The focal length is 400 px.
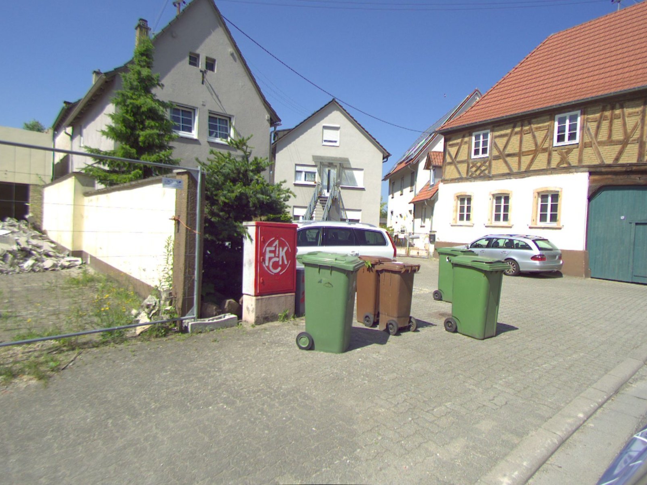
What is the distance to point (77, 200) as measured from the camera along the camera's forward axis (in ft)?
36.8

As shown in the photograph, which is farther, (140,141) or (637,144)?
(637,144)

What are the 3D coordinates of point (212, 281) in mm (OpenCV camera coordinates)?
(-1711, 570, 6173)

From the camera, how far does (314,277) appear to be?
4.55 metres

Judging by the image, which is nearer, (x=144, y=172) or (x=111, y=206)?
(x=111, y=206)

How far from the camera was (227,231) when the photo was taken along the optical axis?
18.4ft

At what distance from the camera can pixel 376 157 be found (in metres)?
27.3

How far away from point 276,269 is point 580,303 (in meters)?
6.92

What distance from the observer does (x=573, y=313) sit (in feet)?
25.5

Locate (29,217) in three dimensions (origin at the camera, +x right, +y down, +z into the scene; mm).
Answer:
(-11549, -943, 15787)

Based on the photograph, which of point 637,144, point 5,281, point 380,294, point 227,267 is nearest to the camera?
point 380,294

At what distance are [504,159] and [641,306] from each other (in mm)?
11101

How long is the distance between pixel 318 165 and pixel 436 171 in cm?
862

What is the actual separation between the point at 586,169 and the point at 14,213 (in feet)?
96.9

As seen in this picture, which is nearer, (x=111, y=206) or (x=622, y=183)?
(x=111, y=206)

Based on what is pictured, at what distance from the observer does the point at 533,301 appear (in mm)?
8643

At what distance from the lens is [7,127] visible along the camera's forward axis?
16958 millimetres

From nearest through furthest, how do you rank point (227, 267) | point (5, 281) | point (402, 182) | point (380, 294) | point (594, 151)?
1. point (380, 294)
2. point (227, 267)
3. point (5, 281)
4. point (594, 151)
5. point (402, 182)

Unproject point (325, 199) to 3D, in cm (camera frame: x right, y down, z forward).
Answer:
(15, -275, 2696)

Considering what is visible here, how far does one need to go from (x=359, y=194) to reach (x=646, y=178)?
16.1 m

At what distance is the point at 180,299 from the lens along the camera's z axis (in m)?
5.06

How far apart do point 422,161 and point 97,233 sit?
26523 mm

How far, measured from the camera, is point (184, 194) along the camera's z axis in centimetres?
508
